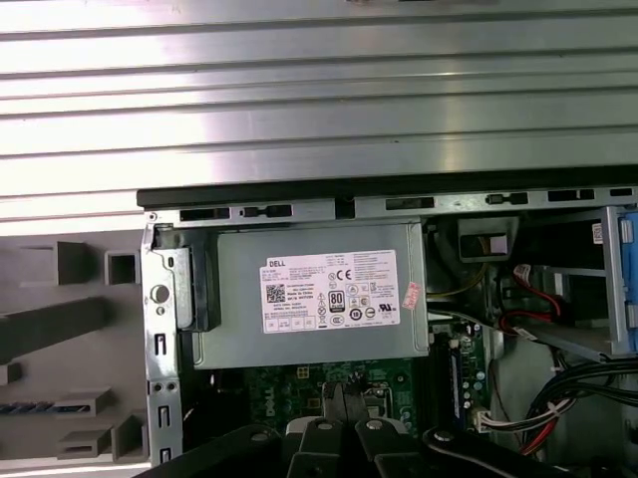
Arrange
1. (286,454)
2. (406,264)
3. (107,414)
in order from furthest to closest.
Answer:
(107,414)
(406,264)
(286,454)

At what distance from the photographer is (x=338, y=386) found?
360 millimetres

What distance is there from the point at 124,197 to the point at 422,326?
305 millimetres

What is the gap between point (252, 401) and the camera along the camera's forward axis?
360mm

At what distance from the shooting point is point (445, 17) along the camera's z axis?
1.287 feet

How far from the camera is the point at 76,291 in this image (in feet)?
1.21

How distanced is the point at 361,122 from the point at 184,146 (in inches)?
6.83

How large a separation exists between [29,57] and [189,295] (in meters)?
0.34

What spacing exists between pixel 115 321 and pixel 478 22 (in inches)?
18.15

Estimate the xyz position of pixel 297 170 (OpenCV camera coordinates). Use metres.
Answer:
(-0.021, -0.070, 0.384)

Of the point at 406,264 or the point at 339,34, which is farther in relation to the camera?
the point at 339,34

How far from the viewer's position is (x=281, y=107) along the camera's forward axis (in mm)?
385

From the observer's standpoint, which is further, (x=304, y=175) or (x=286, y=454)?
(x=304, y=175)

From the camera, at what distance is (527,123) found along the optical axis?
391mm

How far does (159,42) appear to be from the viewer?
38.2cm

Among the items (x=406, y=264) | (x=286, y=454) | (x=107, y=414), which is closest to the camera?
(x=286, y=454)

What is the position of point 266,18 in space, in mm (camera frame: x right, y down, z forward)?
(-52, -222, 385)

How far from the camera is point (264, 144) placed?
38.3cm

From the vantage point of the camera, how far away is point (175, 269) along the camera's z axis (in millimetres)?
209

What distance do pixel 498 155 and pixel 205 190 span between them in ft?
1.00

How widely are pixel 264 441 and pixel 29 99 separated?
431mm

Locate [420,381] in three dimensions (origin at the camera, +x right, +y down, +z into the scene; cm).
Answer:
(9.3, 12.8, 36.1)
